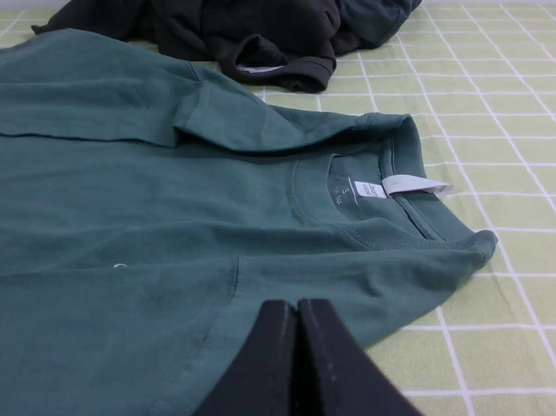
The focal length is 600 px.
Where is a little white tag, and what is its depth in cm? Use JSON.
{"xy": [401, 182], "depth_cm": 42.7}
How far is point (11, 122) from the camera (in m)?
0.477
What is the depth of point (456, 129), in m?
0.497
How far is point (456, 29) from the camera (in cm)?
68.9
